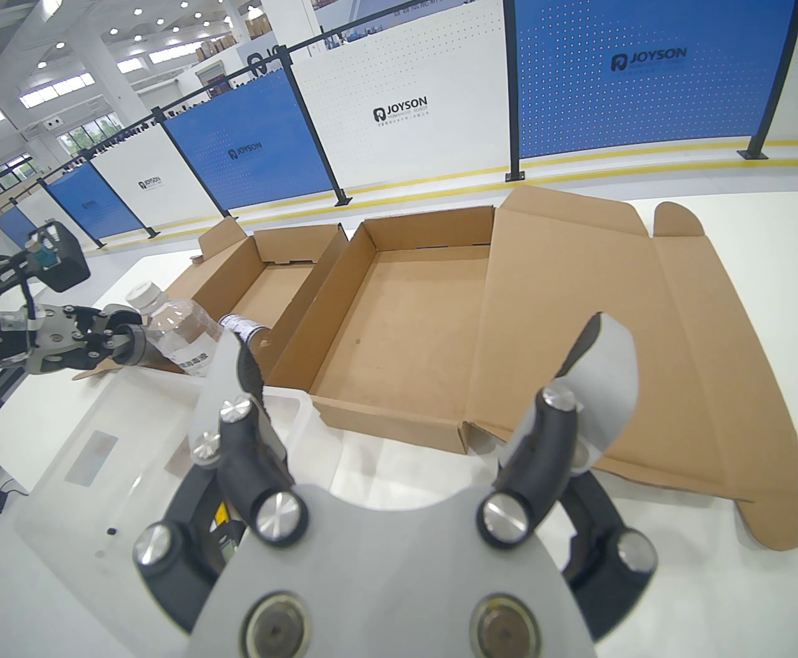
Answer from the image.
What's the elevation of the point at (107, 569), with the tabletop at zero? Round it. 0.00 m.
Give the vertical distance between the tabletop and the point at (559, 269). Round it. 0.05 m.
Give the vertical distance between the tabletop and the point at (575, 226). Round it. 0.04 m.
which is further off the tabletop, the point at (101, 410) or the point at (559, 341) The point at (101, 410).
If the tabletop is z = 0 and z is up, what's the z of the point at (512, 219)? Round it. 0.06 m.
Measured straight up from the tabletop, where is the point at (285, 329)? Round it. 0.05 m.
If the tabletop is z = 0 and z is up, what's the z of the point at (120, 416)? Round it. 0.07 m.
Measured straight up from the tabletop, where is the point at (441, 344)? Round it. 0.00 m.
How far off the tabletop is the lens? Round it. 0.30 m.
